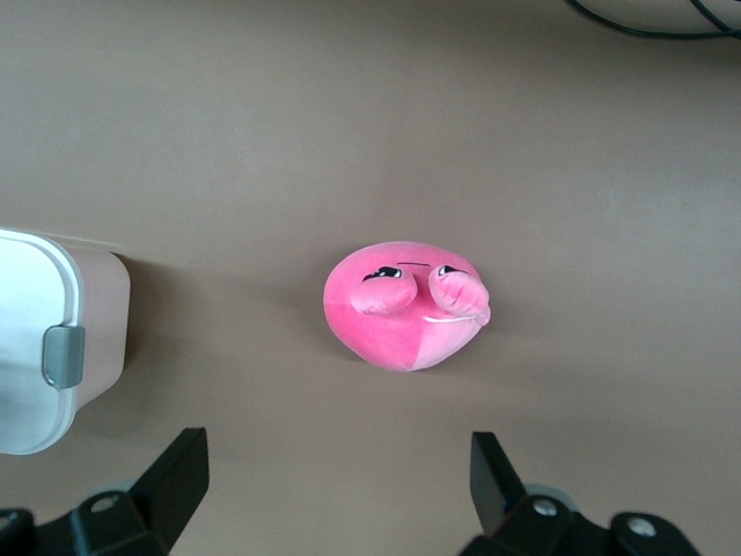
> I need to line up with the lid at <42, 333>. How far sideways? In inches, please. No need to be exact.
13 inches to the left.
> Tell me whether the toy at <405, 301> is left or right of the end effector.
Right.
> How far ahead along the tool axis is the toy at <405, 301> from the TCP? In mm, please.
243 millimetres.
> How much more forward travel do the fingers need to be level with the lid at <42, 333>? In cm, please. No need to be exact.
29 centimetres.
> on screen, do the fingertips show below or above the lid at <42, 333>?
The fingertips appear below the lid at <42, 333> in the shot.
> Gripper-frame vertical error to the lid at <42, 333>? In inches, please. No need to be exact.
1 inch down.
